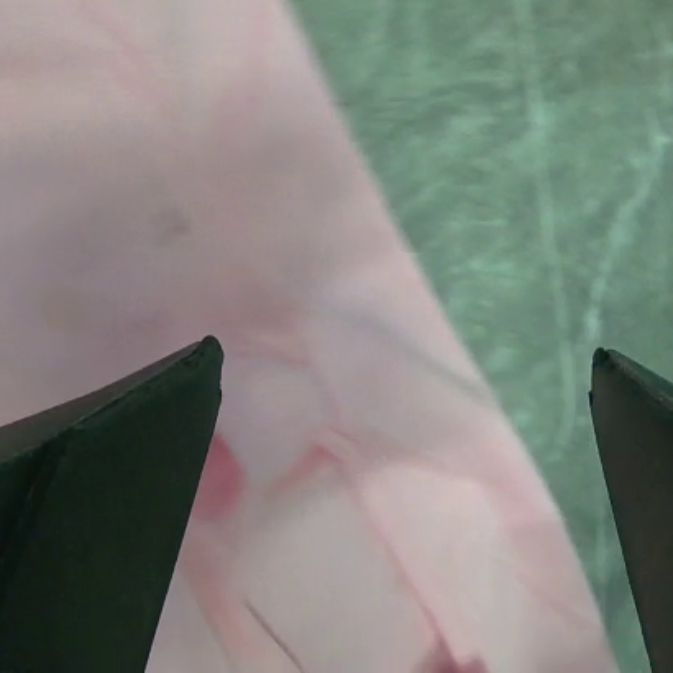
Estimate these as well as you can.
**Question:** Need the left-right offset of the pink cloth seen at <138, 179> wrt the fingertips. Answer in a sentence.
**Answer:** The lateral offset of the pink cloth seen at <138, 179> from the gripper fingertips is 9 cm to the left.

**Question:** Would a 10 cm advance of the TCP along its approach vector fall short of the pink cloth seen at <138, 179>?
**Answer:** no

